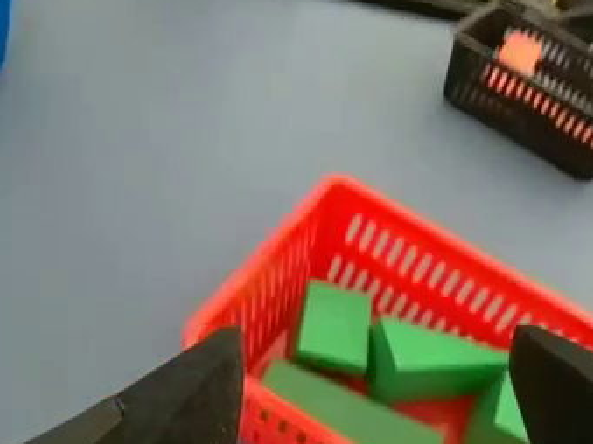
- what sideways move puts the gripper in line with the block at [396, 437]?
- 18 mm to the right
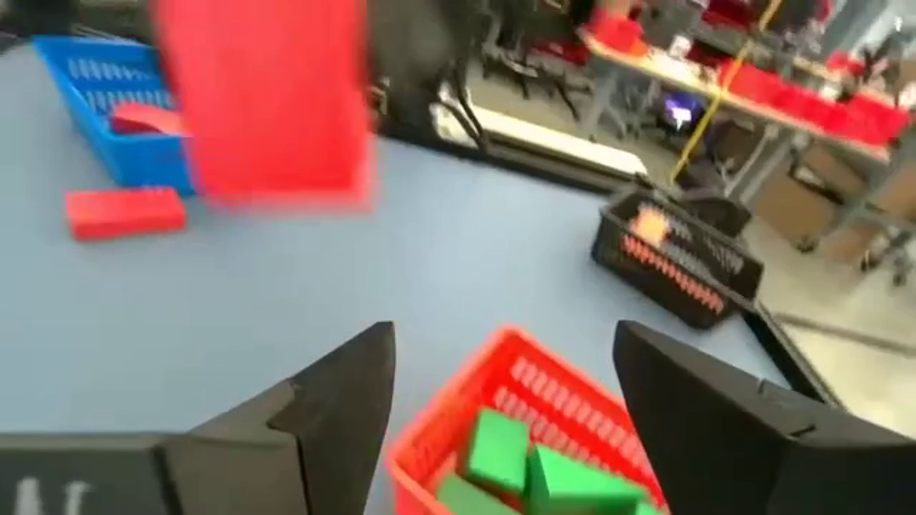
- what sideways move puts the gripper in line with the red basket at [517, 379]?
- 22 mm to the right
